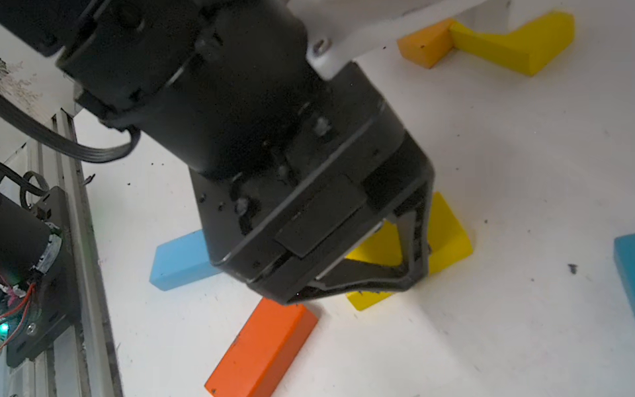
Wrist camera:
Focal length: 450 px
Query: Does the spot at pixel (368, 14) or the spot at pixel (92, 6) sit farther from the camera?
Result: The spot at pixel (368, 14)
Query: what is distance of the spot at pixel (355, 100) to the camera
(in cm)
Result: 13.6cm
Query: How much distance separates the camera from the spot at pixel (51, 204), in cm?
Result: 43.4cm
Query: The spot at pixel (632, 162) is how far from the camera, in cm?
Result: 20.6cm
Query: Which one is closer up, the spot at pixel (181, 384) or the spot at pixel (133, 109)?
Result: The spot at pixel (133, 109)
